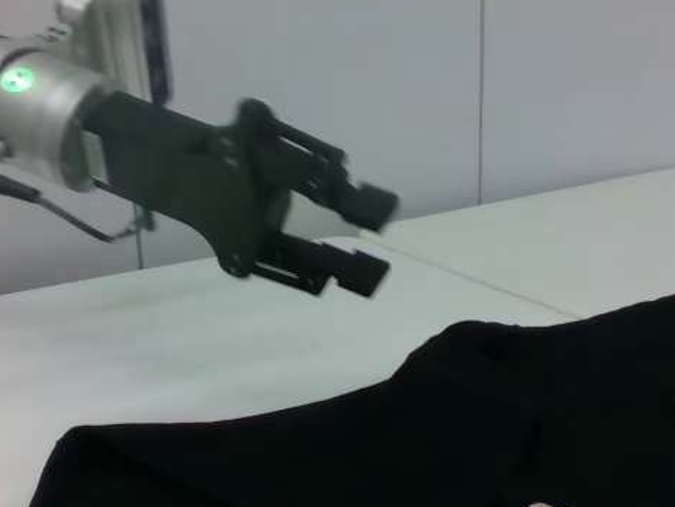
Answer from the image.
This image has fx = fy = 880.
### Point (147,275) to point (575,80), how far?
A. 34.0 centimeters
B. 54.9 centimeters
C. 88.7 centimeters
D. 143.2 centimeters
B

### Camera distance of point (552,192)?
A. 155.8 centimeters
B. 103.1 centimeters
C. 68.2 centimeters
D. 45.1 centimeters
B

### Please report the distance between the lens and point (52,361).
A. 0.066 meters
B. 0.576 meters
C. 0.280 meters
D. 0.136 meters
B

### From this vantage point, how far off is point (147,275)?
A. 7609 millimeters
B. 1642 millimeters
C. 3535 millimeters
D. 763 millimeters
D

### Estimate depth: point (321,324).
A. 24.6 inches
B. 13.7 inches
A

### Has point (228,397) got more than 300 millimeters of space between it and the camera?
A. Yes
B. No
A

